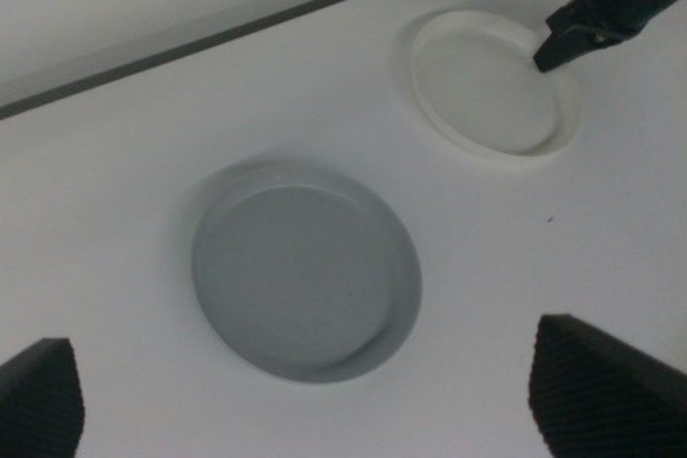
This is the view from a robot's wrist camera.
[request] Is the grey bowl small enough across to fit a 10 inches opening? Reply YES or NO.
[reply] YES
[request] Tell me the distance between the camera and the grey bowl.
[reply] about 18.1 inches
